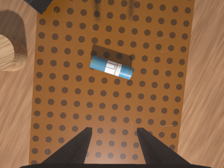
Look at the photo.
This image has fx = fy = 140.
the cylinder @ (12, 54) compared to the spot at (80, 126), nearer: The cylinder @ (12, 54)
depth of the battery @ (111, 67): 0.22 m
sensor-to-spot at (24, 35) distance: 0.24 m
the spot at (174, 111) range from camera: 0.25 m
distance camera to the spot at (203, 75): 0.25 m
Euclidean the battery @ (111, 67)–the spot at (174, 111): 0.14 m
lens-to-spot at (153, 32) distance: 0.24 m
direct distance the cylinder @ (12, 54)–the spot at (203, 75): 0.32 m
